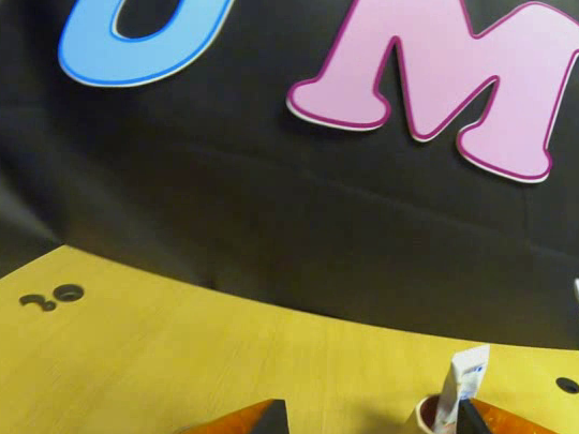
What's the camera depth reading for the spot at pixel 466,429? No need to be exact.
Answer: About 0.10 m
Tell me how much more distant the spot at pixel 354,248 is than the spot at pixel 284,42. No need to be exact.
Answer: About 0.10 m
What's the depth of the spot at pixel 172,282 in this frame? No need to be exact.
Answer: About 0.55 m
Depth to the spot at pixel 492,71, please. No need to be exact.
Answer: About 0.33 m
